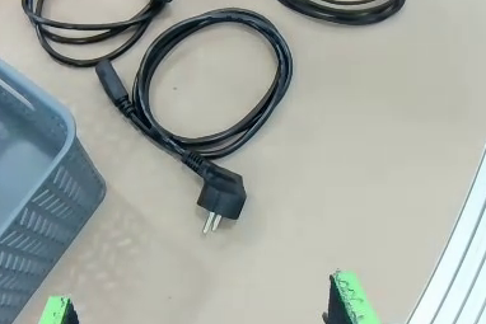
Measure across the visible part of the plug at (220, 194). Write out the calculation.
Physical size ≈ 3.6 cm
Endpoints: (199, 199), (244, 190)
Size in the image = √((244 − 199)² + (199 − 190)²) = 46 px
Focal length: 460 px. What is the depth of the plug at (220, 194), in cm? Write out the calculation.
Distance = focal length × physical size / size in the image = 460 × 3.6 / 46 = 36.0 cm
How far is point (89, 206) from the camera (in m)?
0.375
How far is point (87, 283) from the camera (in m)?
0.374
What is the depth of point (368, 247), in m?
0.372
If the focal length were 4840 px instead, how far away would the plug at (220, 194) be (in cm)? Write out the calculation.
Distance = focal length × physical size / size in the image = 4840 × 3.6 / 46 = 378.8 cm
